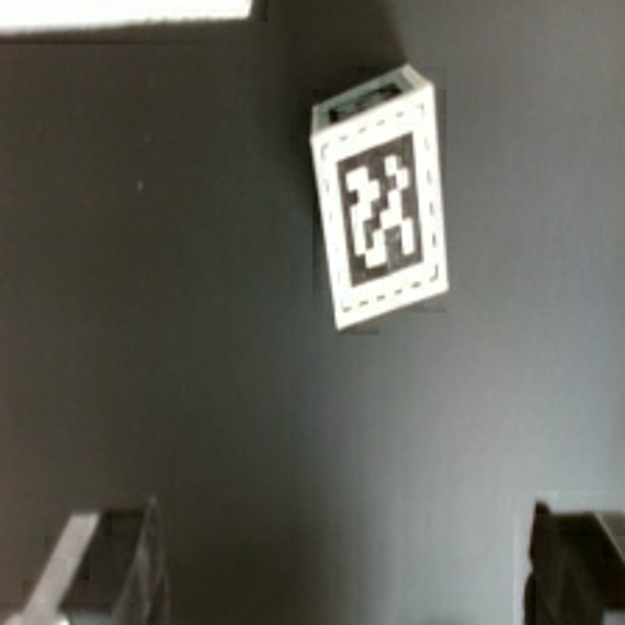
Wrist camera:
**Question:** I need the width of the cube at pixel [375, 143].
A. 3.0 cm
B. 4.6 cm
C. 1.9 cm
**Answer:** A. 3.0 cm

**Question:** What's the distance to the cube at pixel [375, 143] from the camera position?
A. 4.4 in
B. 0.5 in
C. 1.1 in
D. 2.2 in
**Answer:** A. 4.4 in

